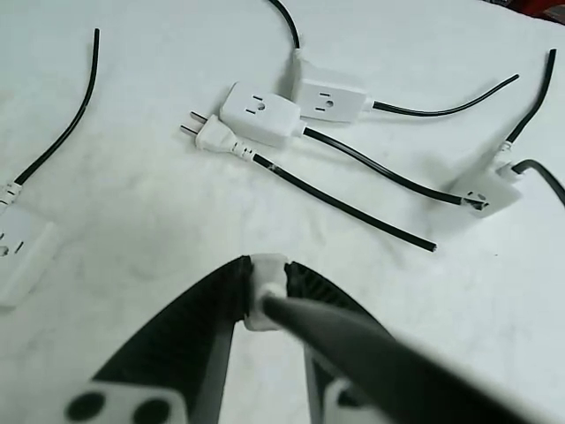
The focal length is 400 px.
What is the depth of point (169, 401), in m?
0.07
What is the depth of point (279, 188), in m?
0.27
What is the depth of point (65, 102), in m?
0.28
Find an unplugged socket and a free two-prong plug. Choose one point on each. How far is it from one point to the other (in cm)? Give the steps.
Unplugged socket: pixel (258, 114), depth ≈ 26.1 cm
Free two-prong plug: pixel (212, 132), depth ≈ 26.0 cm
Gap across the image ≈ 3.2 cm
Depth gap = 26.1 − 26.0 = 0.1 cm
Distance = √(gap across the image² + depth gap²) = √(3.2² + 0.1²) = 3.2 cm
